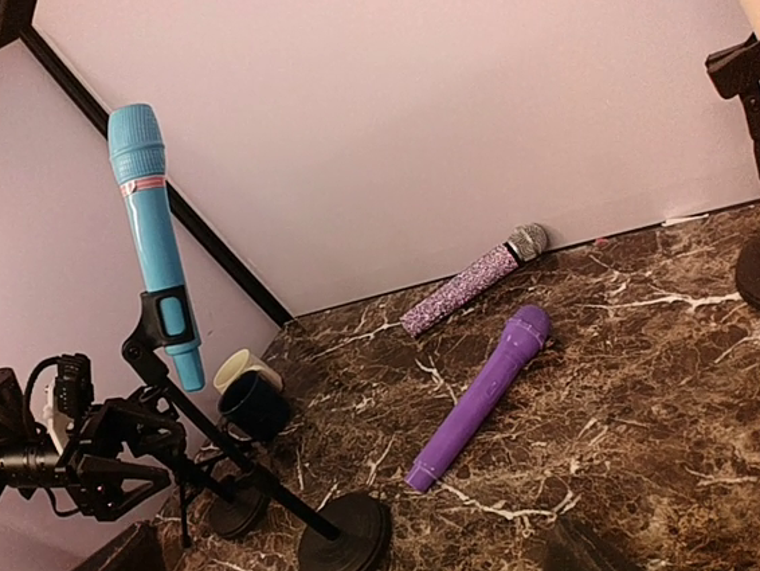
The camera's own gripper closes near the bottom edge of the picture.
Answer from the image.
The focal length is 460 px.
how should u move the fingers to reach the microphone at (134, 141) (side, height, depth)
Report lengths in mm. 166 to the left, 79 up and 268 forward
